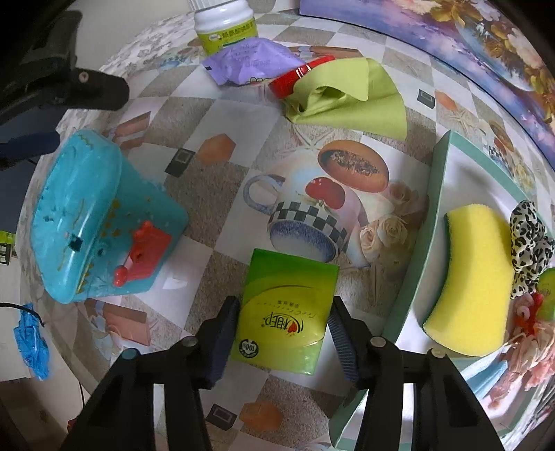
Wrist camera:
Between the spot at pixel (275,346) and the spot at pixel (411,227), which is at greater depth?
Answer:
the spot at pixel (411,227)
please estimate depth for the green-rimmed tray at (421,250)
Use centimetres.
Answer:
10.6 centimeters
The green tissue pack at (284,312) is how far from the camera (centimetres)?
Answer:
10.3 centimeters
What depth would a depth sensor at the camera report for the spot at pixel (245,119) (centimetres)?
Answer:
15.0 centimeters
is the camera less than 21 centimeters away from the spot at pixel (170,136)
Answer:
yes
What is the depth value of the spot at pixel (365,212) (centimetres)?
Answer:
13.1 centimeters
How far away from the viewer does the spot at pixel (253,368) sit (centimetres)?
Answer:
12.3 centimeters
